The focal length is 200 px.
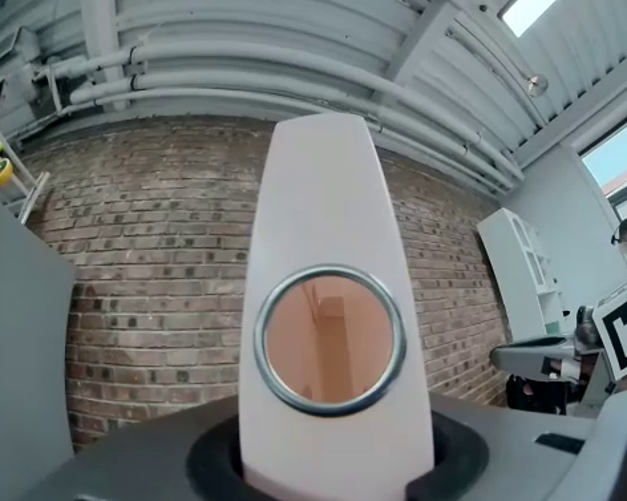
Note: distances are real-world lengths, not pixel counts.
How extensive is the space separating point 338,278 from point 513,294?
1.663 metres

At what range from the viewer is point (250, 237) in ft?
2.669

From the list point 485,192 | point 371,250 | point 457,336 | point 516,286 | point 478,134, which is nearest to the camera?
point 371,250

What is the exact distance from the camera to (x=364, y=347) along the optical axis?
6.1 centimetres

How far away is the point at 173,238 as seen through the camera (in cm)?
72.7

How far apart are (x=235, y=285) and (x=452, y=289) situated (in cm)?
114.1

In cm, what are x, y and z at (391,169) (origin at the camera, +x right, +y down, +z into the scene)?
(55.4, -61.5, 138.9)

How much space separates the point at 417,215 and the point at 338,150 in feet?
4.263

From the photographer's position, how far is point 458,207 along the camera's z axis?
1492mm

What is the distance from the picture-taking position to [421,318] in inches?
33.01

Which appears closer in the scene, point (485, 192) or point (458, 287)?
point (458, 287)

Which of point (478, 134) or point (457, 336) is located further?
point (478, 134)

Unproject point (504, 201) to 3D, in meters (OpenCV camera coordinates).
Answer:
(2.520, -0.784, 2.009)

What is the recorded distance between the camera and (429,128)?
4.313 ft

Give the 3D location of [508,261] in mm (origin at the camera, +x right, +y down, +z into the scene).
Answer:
(1380, 22, 1045)

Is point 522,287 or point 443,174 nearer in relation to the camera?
point 522,287

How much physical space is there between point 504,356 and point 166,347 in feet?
2.726

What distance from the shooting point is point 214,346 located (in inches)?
23.09

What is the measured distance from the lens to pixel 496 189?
73.22 inches

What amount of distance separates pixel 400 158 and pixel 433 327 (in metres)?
1.352

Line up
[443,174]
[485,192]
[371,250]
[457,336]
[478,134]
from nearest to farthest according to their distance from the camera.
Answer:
[371,250] < [457,336] < [478,134] < [443,174] < [485,192]

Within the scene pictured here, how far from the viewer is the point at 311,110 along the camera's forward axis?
1.190 meters

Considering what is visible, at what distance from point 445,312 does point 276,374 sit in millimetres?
1144
